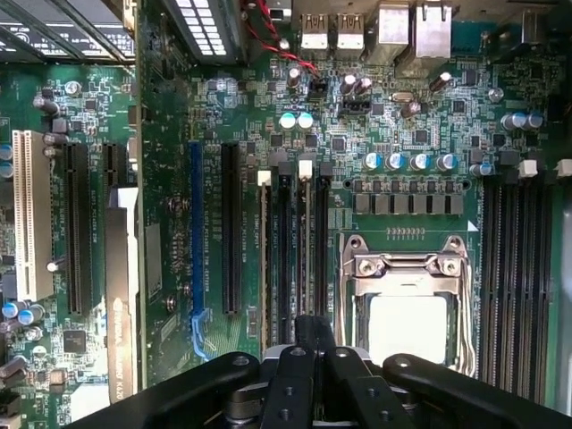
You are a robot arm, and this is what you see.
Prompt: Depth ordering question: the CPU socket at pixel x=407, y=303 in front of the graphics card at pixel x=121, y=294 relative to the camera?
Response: No

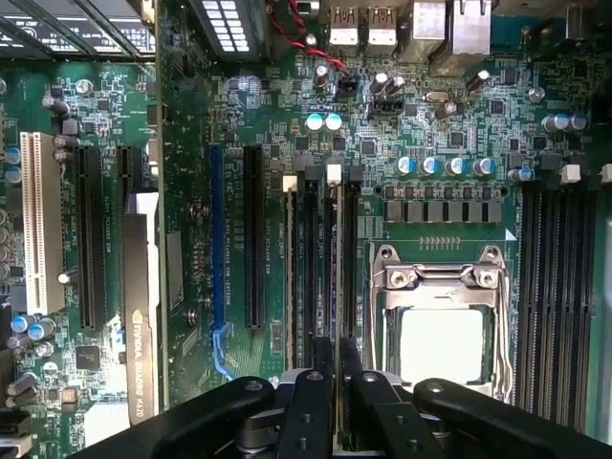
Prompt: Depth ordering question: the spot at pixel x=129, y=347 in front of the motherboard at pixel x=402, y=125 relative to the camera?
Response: Yes

